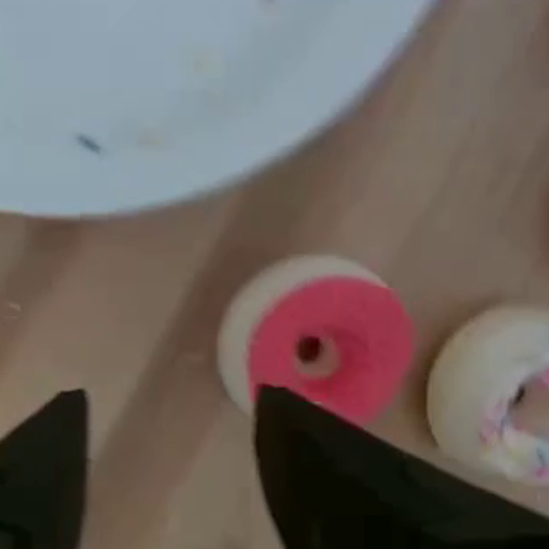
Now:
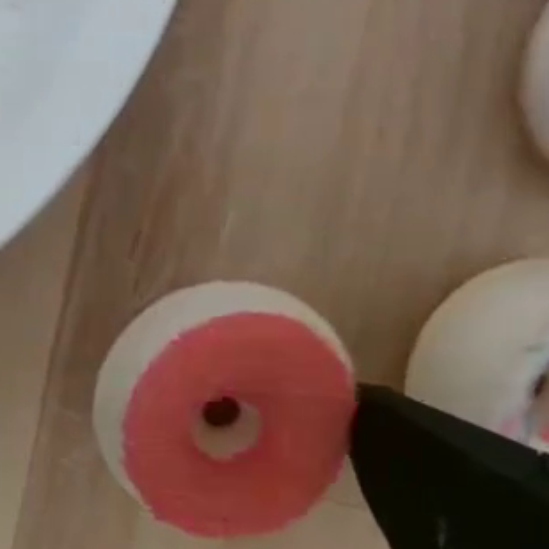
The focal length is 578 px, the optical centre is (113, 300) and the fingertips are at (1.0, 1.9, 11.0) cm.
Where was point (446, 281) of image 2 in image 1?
[476, 308]
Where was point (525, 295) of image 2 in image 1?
[529, 324]
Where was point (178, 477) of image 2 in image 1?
[280, 380]
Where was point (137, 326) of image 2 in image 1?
[269, 272]
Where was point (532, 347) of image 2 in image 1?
[527, 358]
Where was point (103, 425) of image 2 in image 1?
[230, 332]
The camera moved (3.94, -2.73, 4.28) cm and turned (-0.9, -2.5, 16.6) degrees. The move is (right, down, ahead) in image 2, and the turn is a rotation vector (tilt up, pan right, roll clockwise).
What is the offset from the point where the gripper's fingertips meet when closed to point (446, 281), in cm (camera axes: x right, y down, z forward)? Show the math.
Match in image 1: (476, 308)
Lens distortion: small
Corrected for the turn = (476, 308) rotated by (0.9, 2.5, -16.6) degrees = (498, 188)
Shift in y = 188 - 281 = -93 px
Pixels from centre = 188 - 300 = -112 px
Depth = (focal length * move down - pixels from centre * move ahead) / shift = (578 * (-2.73) - (-112) * 4.28) / (-93) = (-1577.94 - (-479.36)) / (-93) = -1098.58 / (-93) = 11.8 cm
Right of the camera = (x - centre x) * depth / focal length = (446 - 113) * 11.8 / 578 = 6.8 cm
Down from the camera = (y - centre y) * depth / focal length = (281 - 300) * 11.8 / 578 = -0.4 cm
Offset = (right, down, depth) - fingertips = (6.8, -0.4, 11.8) - (1.0, 1.9, 11.0) = (5.8, -2.3, 0.8) cm
Between the fingers? no
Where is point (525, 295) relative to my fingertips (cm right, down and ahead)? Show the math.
Match in image 1: (529, 324)
Lens distortion: small
Corrected for the turn = (529, 324) rotated by (0.9, 2.5, -16.6) degrees = (556, 188)
Shift in y = 188 - 295 = -107 px
Pixels from centre = 188 - 300 = -112 px
Depth = (focal length * move down - pixels from centre * move ahead) / shift = (578 * (-2.73) - (-112) * 4.28) / (-107) = (-1577.94 - (-479.36)) / (-107) = -1098.58 / (-107) = 10.3 cm
Right of the camera = (x - centre x) * depth / focal length = (525 - 113) * 10.3 / 578 = 7.3 cm
Down from the camera = (y - centre y) * depth / focal length = (295 - 300) * 10.3 / 578 = -0.1 cm
Offset = (right, down, depth) - fingertips = (7.3, -0.1, 10.3) - (1.0, 1.9, 11.0) = (6.3, -2.0, -0.7) cm
Between the fingers? no
